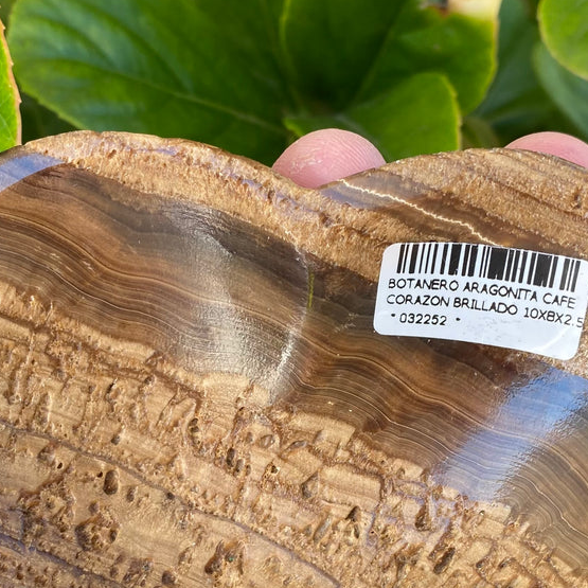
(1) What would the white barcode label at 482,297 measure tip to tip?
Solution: 0.026 meters.
